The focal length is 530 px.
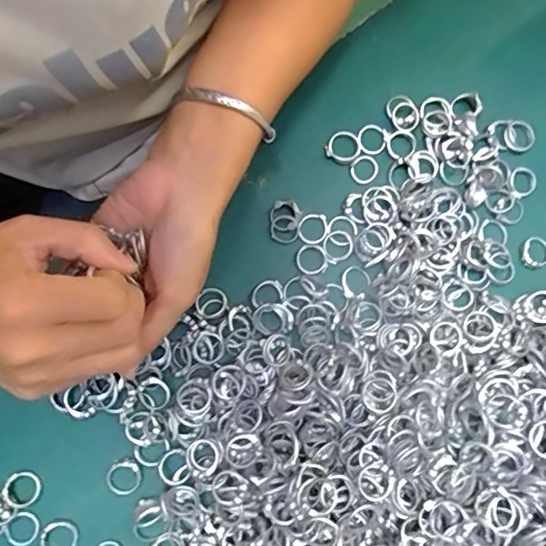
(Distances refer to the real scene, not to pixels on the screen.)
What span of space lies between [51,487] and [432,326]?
10.15 inches

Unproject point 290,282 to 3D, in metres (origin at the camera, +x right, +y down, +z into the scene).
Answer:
(0.012, 0.006, 0.354)

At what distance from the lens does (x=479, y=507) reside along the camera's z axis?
308 millimetres

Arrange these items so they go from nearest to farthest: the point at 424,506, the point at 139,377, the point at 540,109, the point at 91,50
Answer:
the point at 91,50 → the point at 424,506 → the point at 139,377 → the point at 540,109

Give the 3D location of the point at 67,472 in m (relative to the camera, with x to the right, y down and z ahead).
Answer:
(-0.127, 0.123, 0.336)

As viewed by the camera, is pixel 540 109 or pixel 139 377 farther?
pixel 540 109

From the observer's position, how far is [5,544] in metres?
0.33

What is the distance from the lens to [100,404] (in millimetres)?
336

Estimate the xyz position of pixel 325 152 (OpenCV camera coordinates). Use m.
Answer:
(0.037, -0.083, 0.366)

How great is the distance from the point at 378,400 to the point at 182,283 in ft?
0.49

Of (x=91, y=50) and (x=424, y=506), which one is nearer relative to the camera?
(x=91, y=50)

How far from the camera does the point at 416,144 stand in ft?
1.21

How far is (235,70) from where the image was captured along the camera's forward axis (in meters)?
0.32

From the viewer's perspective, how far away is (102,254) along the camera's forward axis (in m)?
0.26

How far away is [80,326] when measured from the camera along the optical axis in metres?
0.23

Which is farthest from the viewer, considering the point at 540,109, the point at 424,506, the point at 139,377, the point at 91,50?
the point at 540,109

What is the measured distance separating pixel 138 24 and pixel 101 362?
0.15m

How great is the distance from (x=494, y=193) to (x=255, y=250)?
0.560 feet

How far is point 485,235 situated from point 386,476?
17.5cm

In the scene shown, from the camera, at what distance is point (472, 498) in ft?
1.02

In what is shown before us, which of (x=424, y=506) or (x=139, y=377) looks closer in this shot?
(x=424, y=506)

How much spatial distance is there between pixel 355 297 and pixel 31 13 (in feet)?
0.78

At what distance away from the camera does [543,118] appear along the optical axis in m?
0.37
